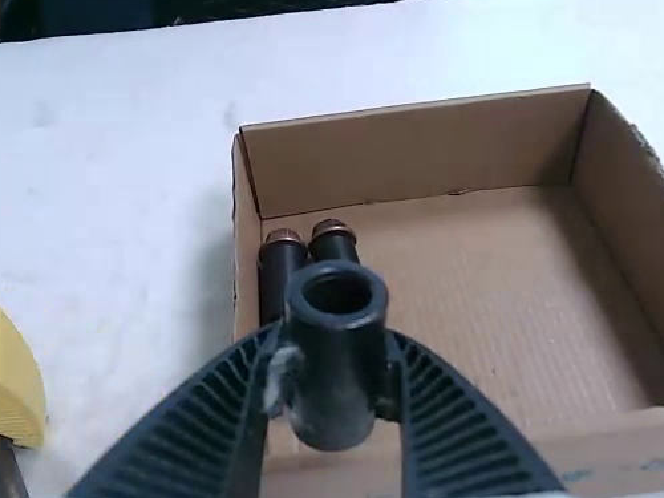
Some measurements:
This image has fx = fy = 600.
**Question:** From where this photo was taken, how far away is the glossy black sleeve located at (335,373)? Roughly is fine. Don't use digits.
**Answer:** Twelve centimetres

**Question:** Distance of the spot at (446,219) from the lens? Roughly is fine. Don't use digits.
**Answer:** Twenty-nine centimetres

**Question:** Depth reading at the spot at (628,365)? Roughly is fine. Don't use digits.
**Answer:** Twenty-three centimetres

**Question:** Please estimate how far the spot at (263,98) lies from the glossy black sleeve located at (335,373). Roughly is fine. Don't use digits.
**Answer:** Twenty-eight centimetres

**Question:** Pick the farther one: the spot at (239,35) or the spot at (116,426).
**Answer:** The spot at (239,35)

